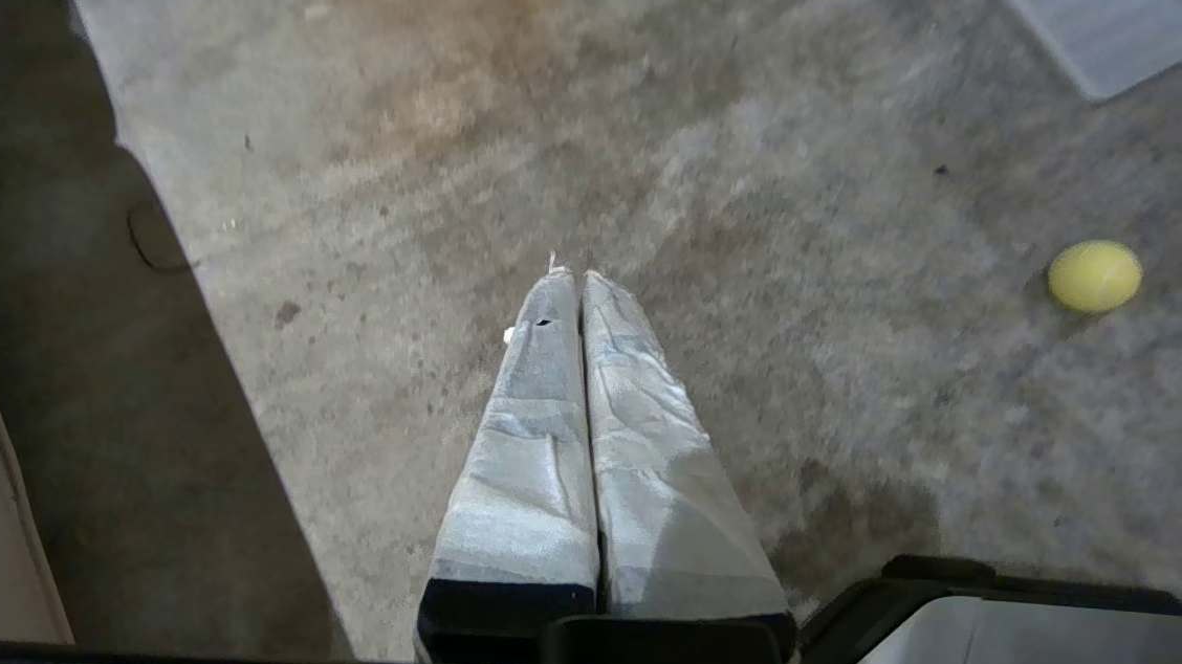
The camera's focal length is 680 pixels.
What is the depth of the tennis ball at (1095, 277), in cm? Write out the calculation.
Physical span ≈ 6.6 cm
Opposite edges: (1095, 241), (1095, 312)
Span in pixels = 312 − 241 = 71 px
Depth = focal length × physical span ÷ span in pixels = 680 × 6.6 ÷ 71 = 63.2 cm
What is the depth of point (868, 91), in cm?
71.6
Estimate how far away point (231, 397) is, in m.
0.653
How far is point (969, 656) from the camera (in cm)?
36.5
